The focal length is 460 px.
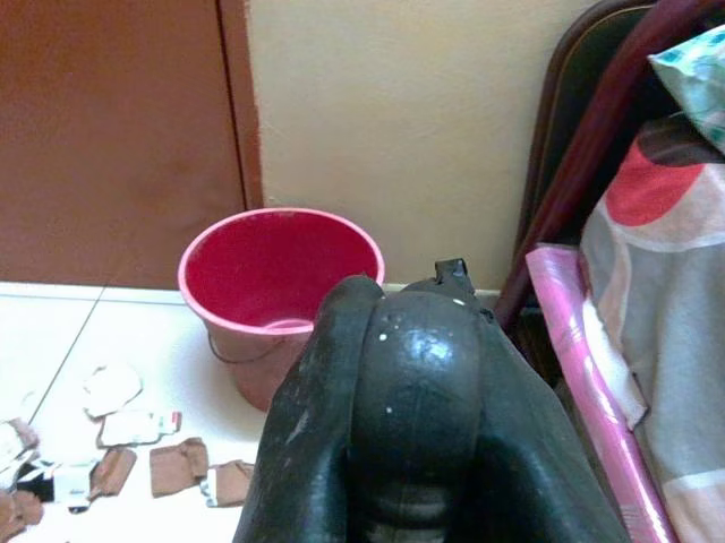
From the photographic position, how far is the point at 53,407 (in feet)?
2.48

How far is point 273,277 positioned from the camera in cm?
82.2

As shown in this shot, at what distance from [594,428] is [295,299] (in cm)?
53.3

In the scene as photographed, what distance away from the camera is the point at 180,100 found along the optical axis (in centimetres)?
67.8

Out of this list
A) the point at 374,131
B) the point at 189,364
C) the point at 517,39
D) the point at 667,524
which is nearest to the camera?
the point at 667,524

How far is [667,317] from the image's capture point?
1.465 feet

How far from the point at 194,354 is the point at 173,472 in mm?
214

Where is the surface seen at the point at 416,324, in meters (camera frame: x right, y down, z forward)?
(0.007, 0.008, 0.062)

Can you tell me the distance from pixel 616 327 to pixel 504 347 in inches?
20.95

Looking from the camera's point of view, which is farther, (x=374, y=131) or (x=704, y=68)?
(x=374, y=131)

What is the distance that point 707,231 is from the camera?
0.42 meters

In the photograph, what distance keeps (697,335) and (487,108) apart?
0.41 meters

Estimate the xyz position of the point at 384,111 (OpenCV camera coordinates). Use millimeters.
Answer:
(25, -227, 682)

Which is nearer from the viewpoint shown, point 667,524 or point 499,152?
point 667,524

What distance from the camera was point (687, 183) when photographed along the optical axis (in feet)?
1.49

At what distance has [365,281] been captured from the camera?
0.08 m

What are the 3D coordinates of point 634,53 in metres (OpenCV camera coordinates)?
(0.289, -0.227, 0.498)

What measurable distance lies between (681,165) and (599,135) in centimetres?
11.9

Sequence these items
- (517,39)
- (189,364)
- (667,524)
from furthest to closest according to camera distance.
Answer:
(189,364) > (517,39) > (667,524)

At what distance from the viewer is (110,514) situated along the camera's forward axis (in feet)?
2.17

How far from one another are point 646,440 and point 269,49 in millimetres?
649

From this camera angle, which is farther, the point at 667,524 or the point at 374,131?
the point at 374,131

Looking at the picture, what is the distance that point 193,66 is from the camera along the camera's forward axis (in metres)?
0.64
